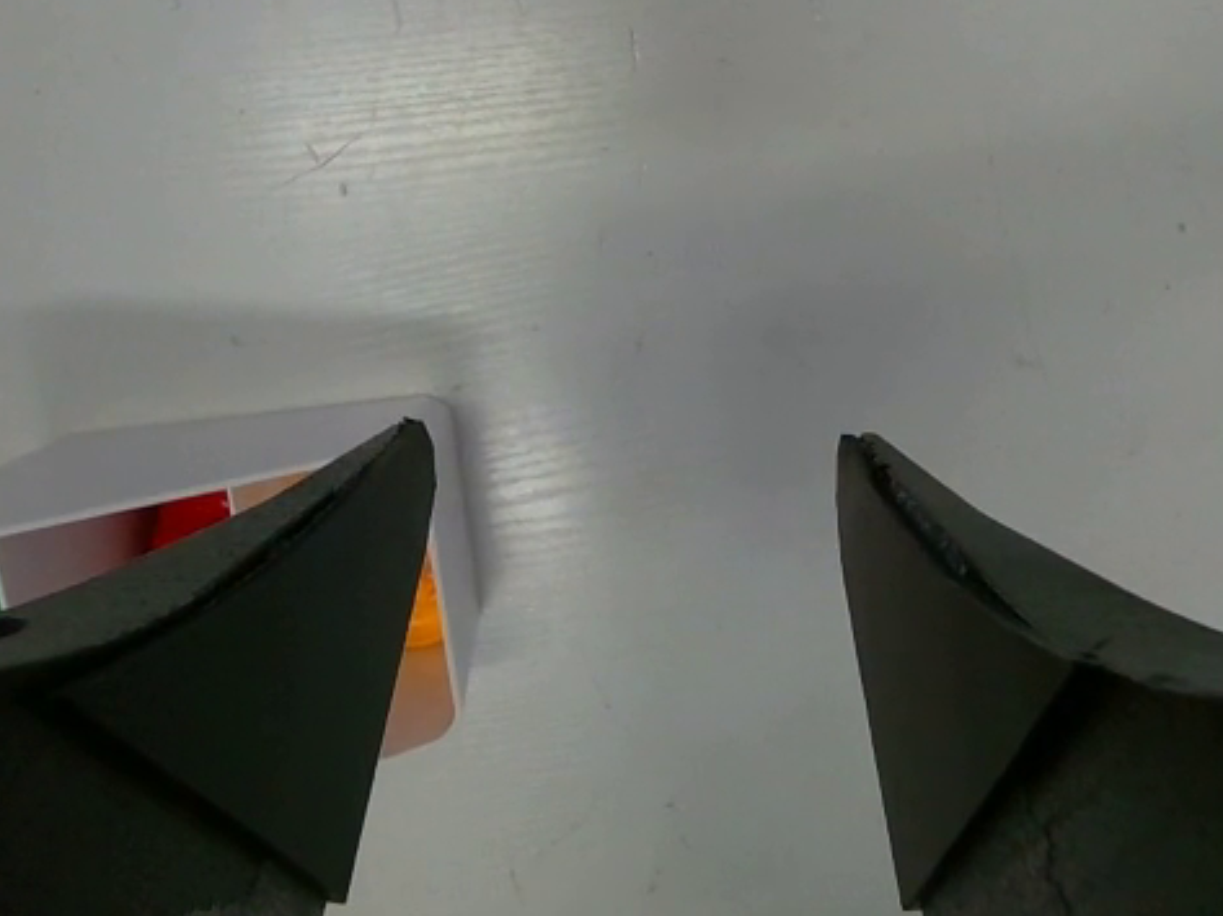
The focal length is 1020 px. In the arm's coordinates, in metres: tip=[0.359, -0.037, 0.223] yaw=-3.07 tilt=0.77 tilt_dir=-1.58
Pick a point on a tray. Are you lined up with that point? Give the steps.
Tray: at (210, 456)
Where the gripper would land if lowered straight down: (611, 306)
Error right in the picture ~ -0.120 m
Error up in the picture ~ -0.041 m
Picture right, in the arm's axes = (cos(yaw), sin(yaw)) = (cos(-3.07), sin(-3.07)) = (-0.997, -0.072)
Picture up, in the arm's axes = (-sin(yaw), cos(yaw)) = (0.072, -0.997)
Move = error right * picture right + error up * picture up = -0.120 * (-0.997, -0.072) + (-0.041) * (0.072, -0.997) = (0.117, 0.050) m
New position = tip + move = (0.359, -0.037) + (0.117, 0.050) = (0.476, 0.013) m
Length of the move = sqrt(0.117**2 + 0.050**2) = 0.127 m
Lined up (within 0.02 m)? 0.127 >= 0.02, so no
